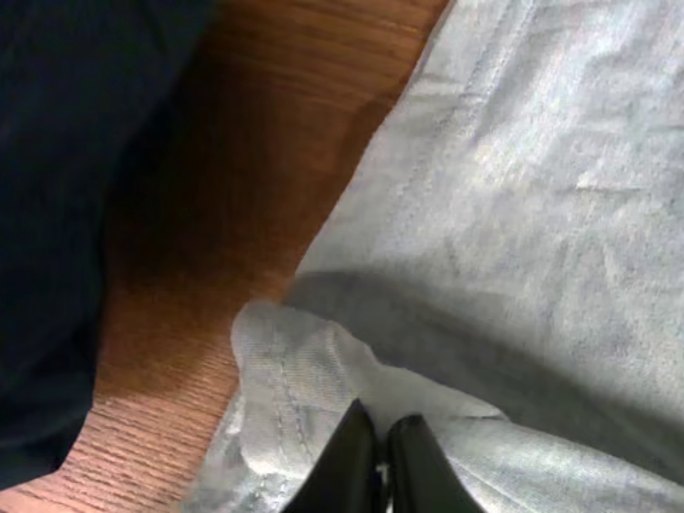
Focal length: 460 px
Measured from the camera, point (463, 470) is 127 mm away.
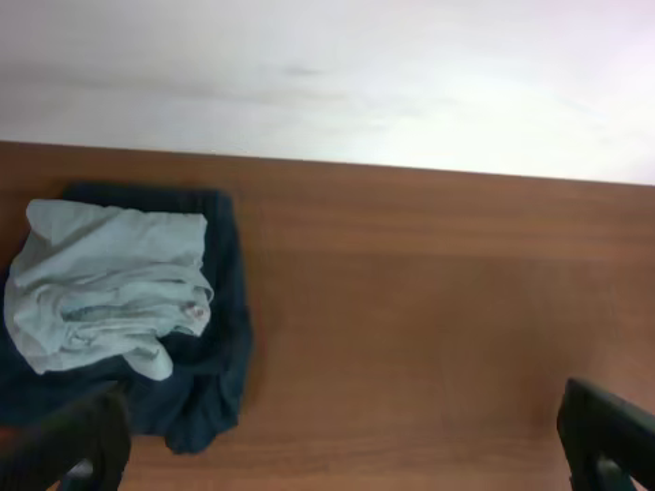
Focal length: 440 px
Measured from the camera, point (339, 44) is 483 mm away.
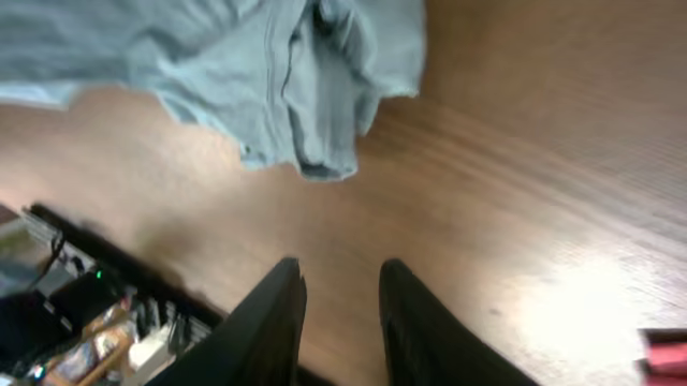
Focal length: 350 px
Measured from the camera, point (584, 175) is 204 mm away.
